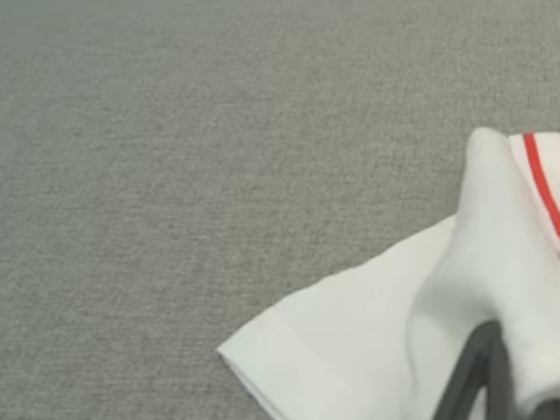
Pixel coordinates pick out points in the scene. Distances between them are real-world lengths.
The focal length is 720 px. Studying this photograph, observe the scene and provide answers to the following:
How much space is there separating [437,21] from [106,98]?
0.441 feet

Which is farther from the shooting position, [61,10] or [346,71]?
[61,10]

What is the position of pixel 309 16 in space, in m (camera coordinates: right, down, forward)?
(0.014, -0.085, 0.335)

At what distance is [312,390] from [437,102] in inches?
5.03

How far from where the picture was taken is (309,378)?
168 millimetres

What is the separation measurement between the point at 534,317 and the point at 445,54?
0.703 feet

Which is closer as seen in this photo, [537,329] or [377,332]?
[537,329]

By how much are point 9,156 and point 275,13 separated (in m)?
0.130

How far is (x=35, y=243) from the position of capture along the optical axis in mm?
236

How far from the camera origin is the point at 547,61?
0.868 ft

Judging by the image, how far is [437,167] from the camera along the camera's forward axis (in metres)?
0.222

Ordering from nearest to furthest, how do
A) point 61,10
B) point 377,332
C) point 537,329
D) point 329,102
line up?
point 537,329
point 377,332
point 329,102
point 61,10

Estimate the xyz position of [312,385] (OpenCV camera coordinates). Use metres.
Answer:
(0.007, 0.041, 0.166)

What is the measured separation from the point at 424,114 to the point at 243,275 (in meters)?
0.089

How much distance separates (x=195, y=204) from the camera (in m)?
0.234

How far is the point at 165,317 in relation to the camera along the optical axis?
0.650 feet

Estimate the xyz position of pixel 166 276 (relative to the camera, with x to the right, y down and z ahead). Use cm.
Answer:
(-3.0, 1.9, 21.0)

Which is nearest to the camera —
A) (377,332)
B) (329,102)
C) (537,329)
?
(537,329)

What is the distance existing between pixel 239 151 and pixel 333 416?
0.117 meters

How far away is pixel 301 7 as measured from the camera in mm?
346

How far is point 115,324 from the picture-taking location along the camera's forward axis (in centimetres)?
20.0

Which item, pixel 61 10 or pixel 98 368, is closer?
pixel 98 368

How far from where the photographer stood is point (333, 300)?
0.184m
